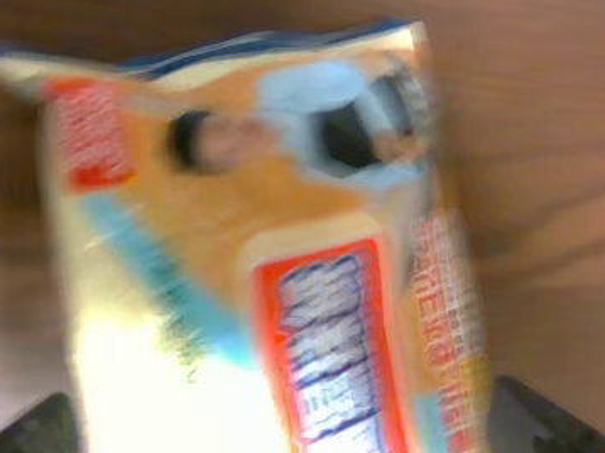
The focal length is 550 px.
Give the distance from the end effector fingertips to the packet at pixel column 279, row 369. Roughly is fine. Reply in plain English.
That's about 4 cm.
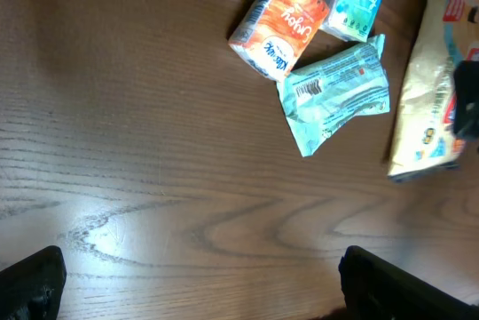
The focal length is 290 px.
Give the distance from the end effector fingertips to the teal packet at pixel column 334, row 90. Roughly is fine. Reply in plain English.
That's about 23 cm.
